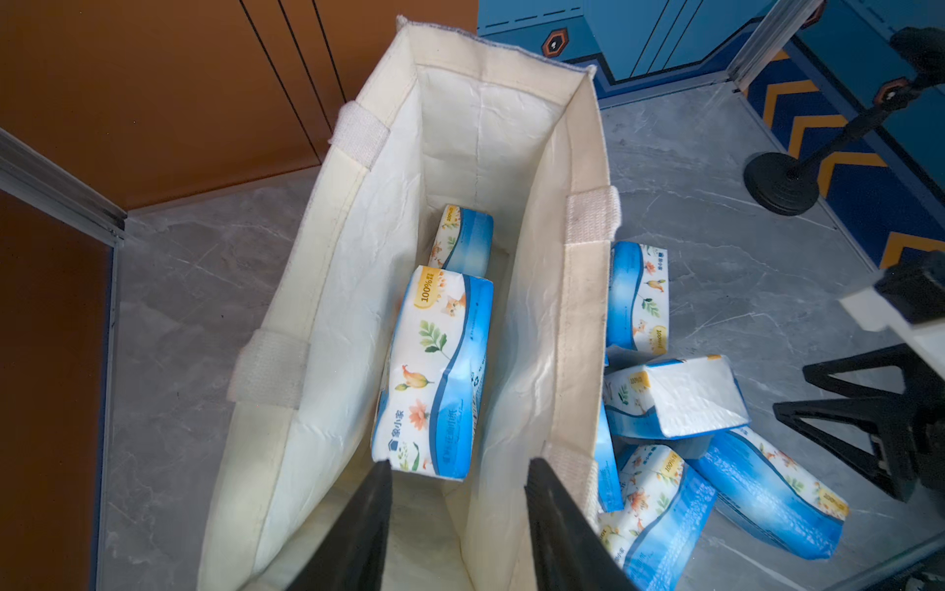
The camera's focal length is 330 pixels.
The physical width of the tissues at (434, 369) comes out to 68 mm.
